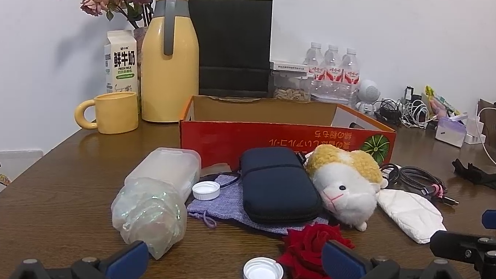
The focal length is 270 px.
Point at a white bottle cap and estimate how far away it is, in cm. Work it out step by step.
Location: (262, 273)
Edge pixels: (243, 274), (283, 274)
Size in pixels = 283 − 243 = 40 px
Real size ≈ 3.0 cm
Distance from the camera = focal length × real size / size in pixels = 270 × 3.0 / 40 = 20.2 cm
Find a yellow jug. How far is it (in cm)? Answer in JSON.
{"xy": [171, 44], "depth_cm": 51.1}
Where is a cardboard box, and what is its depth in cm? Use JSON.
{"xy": [219, 128], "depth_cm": 34.1}
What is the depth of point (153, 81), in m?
0.56
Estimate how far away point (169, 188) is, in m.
0.21
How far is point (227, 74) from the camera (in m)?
0.70
